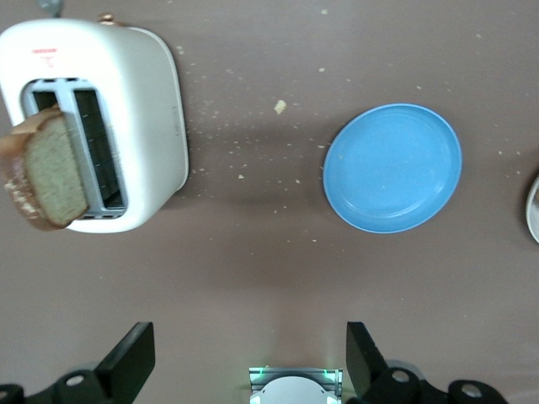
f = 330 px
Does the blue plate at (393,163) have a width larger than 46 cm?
no
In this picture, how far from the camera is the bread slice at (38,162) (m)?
0.292 m
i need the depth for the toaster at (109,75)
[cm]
30.8 cm
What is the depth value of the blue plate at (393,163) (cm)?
48.8 cm
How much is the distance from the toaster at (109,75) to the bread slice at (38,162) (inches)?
4.1 in
